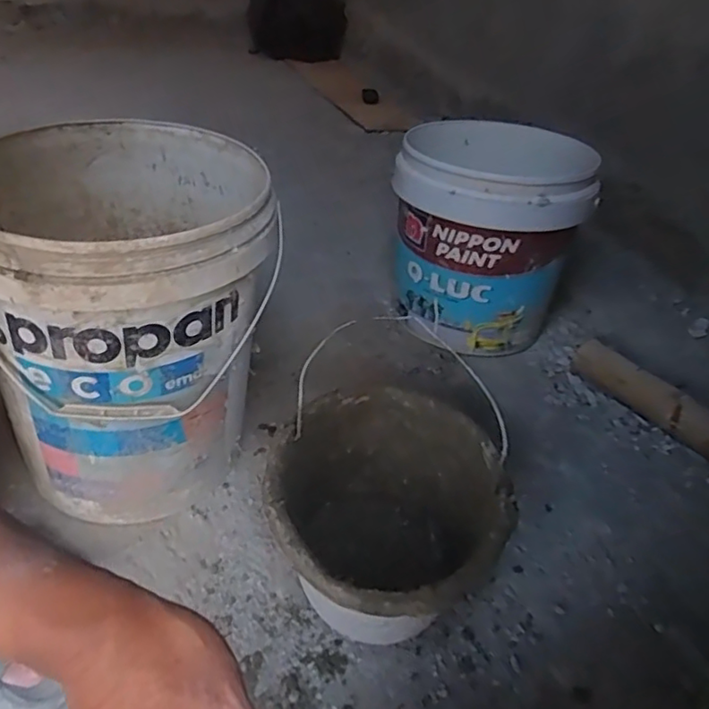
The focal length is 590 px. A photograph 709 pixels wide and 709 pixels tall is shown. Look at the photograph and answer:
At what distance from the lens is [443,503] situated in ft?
2.198

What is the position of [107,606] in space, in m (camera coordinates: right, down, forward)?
(-0.106, 0.105, 0.257)

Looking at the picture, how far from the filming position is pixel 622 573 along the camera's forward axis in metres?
0.703

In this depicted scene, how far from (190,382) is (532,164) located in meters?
0.662

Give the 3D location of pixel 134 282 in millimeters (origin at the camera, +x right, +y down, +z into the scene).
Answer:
(-176, -58, 452)

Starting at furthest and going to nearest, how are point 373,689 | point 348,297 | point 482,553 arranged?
point 348,297, point 373,689, point 482,553

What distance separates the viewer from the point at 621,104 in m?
1.266

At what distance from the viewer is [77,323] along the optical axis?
18.70 inches

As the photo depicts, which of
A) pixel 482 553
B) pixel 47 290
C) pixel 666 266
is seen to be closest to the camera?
pixel 47 290

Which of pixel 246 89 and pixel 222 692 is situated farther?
pixel 246 89

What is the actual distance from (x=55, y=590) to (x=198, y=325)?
31.4cm

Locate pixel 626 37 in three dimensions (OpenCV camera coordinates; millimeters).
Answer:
(558, -664, 1219)

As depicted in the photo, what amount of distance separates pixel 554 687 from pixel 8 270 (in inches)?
23.89

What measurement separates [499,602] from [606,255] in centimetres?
80.9

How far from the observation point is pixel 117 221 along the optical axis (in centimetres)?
72.6

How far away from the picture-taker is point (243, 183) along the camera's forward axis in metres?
0.655

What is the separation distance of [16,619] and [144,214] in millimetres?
587

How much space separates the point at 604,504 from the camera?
0.771 m

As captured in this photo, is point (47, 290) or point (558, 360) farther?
point (558, 360)

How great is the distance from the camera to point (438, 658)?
60.9 cm

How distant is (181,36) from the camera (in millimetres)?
2437

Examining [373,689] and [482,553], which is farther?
[373,689]

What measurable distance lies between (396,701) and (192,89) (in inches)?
100.48
